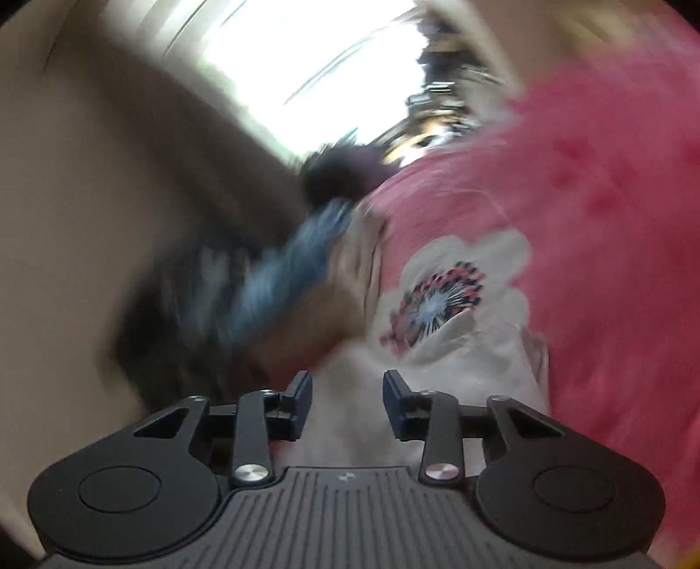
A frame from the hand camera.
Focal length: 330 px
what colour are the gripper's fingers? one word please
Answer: black
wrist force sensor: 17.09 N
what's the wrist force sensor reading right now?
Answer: the wrist force sensor reads 17.09 N.
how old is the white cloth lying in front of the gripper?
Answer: i can't tell how old the cloth is from a photo.
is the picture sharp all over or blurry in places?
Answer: it's blurry in places, with much of the background looking smeared.
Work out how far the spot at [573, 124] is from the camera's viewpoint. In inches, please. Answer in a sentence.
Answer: From where the picture was taken, the spot at [573, 124] is about 12.5in away.
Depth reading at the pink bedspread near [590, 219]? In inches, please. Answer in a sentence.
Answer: The z-distance from the camera to the pink bedspread near [590, 219] is 9.2in.
